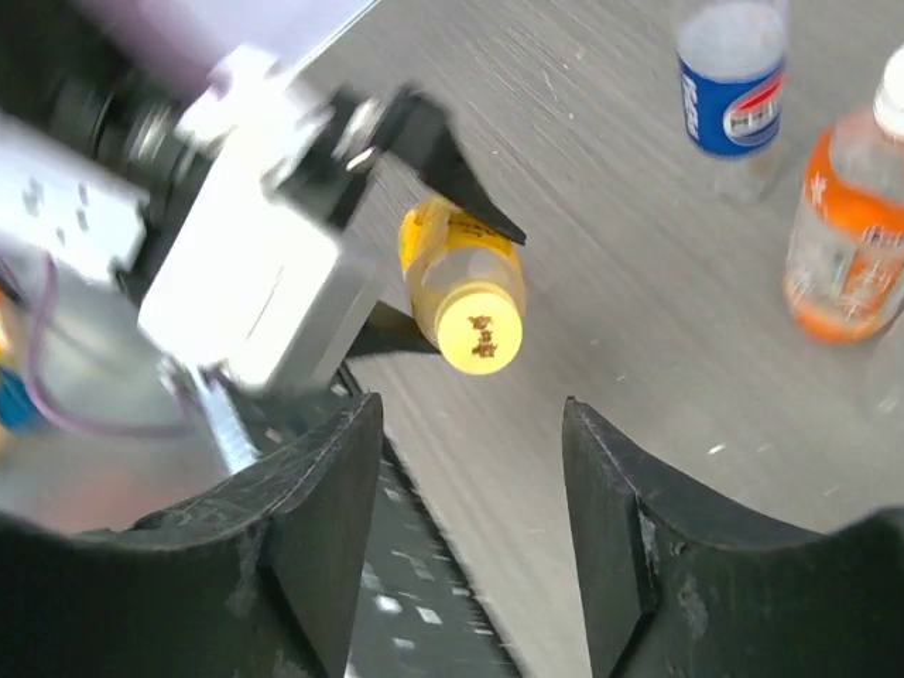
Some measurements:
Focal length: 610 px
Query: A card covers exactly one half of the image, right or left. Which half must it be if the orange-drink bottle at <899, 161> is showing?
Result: left
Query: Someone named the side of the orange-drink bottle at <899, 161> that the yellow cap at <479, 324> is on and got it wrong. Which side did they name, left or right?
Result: right
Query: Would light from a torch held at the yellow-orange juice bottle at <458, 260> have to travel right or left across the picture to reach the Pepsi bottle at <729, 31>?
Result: right
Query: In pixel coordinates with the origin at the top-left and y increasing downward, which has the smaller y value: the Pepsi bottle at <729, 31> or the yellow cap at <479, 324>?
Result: the Pepsi bottle
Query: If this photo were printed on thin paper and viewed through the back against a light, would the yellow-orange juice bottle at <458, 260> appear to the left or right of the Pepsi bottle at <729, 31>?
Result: right
